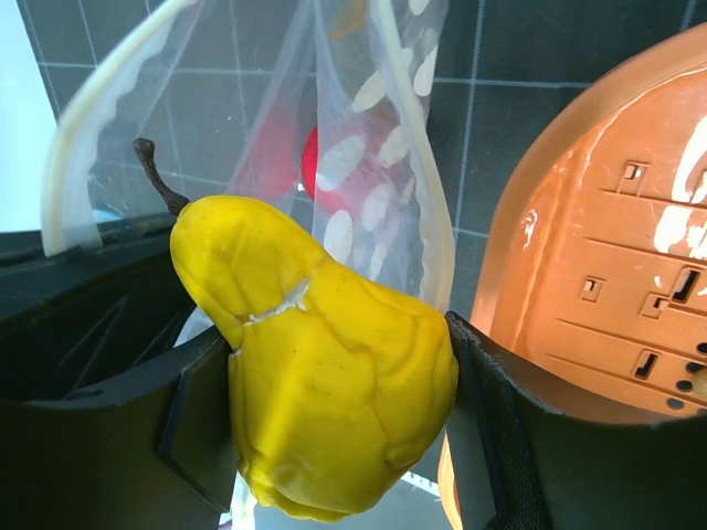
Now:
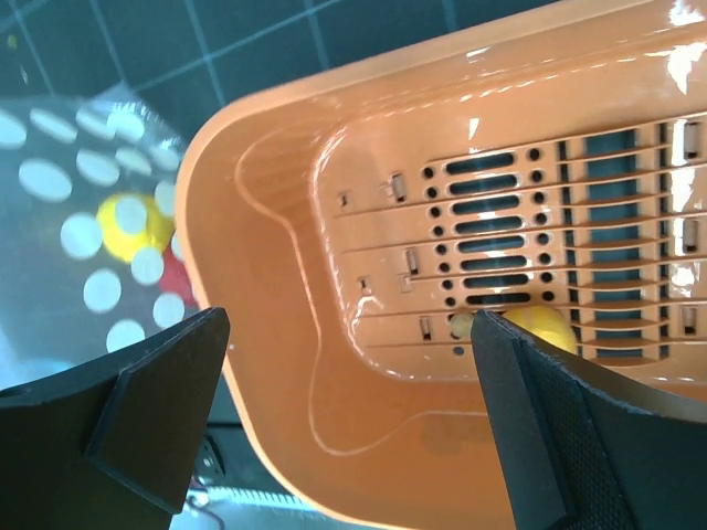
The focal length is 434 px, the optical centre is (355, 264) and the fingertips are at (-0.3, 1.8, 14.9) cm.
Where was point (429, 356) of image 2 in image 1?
[629, 394]
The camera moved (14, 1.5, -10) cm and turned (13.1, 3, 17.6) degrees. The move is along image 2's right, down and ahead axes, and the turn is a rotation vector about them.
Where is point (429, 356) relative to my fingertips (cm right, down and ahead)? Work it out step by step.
In image 1: (629, 394)
Lens distortion: small
Without the rotation = (629, 394) rotated by (-13.1, -3, -17.6) degrees = (660, 410)
Disparity in x = 660 − 429 = 231 px
Pixels from centre = 660 − 355 = 305 px
Depth = (focal length × move right − pixels from centre × move ahead) / disparity = (434 × 14 − 305 × (-10)) / 231 = (6076 − (-3050)) / 231 = 9126 / 231 = 39.5 cm
Right of the camera = (x − centre x) × depth / focal length = (429 − 355) × 39.5 / 434 = 6.7 cm
Down from the camera = (y − centre y) × depth / focal length = (356 − 264) × 39.5 / 434 = 8.4 cm
From the fingertips = (right, down, depth) − fingertips = (6.7, 8.4, 39.5) − (-0.3, 1.8, 14.9) = (7.0, 6.6, 24.6) cm
If I closed now, would that point be between the fingertips? no
